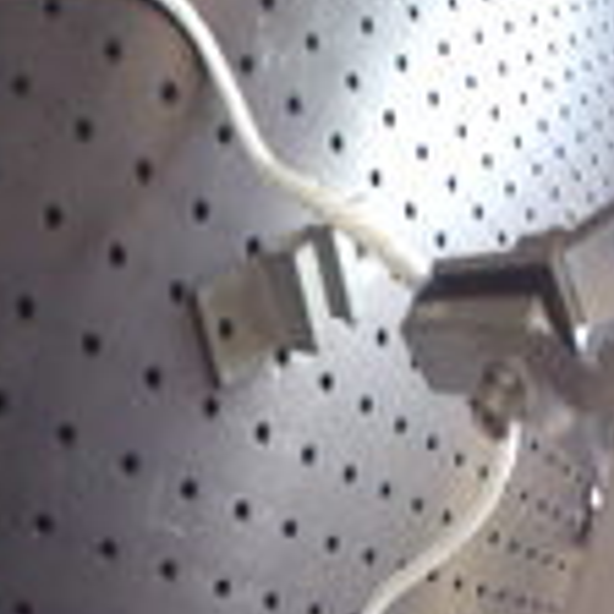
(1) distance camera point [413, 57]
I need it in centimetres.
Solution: Approximately 28cm.
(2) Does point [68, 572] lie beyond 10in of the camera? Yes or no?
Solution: no
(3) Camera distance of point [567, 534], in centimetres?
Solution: Maybe 38cm.
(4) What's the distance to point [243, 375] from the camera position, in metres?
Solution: I'd estimate 0.22m.
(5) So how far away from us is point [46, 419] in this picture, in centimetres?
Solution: That's 17cm.
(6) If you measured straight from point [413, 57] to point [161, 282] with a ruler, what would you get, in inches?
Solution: Roughly 6in.
